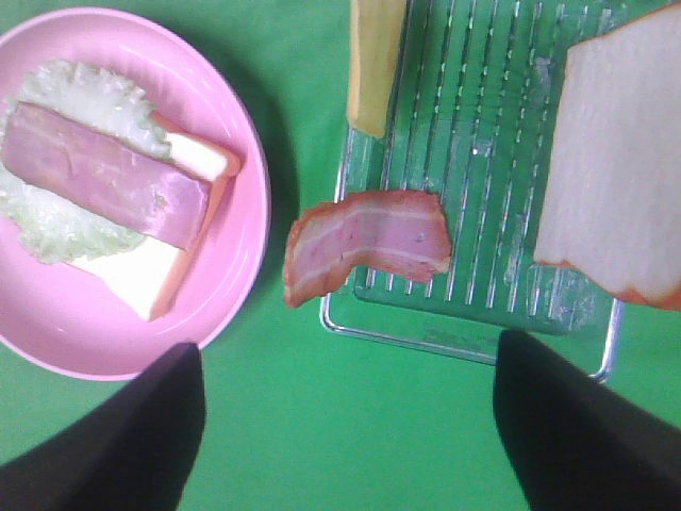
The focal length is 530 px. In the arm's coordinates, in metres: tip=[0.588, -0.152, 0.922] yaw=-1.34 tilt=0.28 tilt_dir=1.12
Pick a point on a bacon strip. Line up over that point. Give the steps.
Bacon strip: pixel (391, 231)
Going straight down, the gripper lands at: (403, 235)
Gap right in the picture ≈ -0.007 m
Gap up in the picture ≈ 0.003 m
Picture right, in the arm's axes = (cos(yaw), sin(yaw)) = (cos(-1.34), sin(-1.34)) = (0.229, -0.973)
Picture up, in the arm's axes = (-sin(yaw), cos(yaw)) = (0.973, 0.229)
Move = gap right · picture right + gap up · picture up = -0.007 · (0.229, -0.973) + 0.003 · (0.973, 0.229) = (0.001, 0.007) m
New position = tip + move = (0.588, -0.152) + (0.001, 0.007) = (0.589, -0.145) m
Length of the move = √(0.001² + 0.007²) = 0.007 m
Lined up before moving (within 0.02 m)? 0.007 < 0.02, so yes
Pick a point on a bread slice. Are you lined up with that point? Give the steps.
Bread slice: pixel (611, 213)
Going straight down, the gripper lands at: (403, 235)
Gap right in the picture ≈ 0.081 m
Gap up in the picture ≈ 0.026 m
Picture right, in the arm's axes = (cos(yaw), sin(yaw)) = (cos(-1.34), sin(-1.34)) = (0.229, -0.973)
Picture up, in the arm's axes = (-sin(yaw), cos(yaw)) = (0.973, 0.229)
Move = gap right · picture right + gap up · picture up = 0.081 · (0.229, -0.973) + 0.026 · (0.973, 0.229) = (0.044, -0.073) m
New position = tip + move = (0.588, -0.152) + (0.044, -0.073) = (0.632, -0.225) m
Length of the move = √(0.044² + (-0.073)²) = 0.085 m
Lined up (within 0.02 m)? 0.085 ≥ 0.02, so no
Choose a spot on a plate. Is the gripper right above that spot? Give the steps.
Plate: pixel (62, 319)
Going straight down, the gripper lands at: (403, 235)
Gap right in the picture ≈ -0.210 m
Gap up in the picture ≈ -0.062 m
Picture right, in the arm's axes = (cos(yaw), sin(yaw)) = (cos(-1.34), sin(-1.34)) = (0.229, -0.973)
Picture up, in the arm's axes = (-sin(yaw), cos(yaw)) = (0.973, 0.229)
Move = gap right · picture right + gap up · picture up = -0.210 · (0.229, -0.973) + (-0.062) · (0.973, 0.229) = (-0.108, 0.190) m
New position = tip + move = (0.588, -0.152) + (-0.108, 0.190) = (0.480, 0.038) m
Length of the move = √((-0.108)² + 0.190²) = 0.219 m
Lined up (within 0.02 m)? 0.219 ≥ 0.02, so no
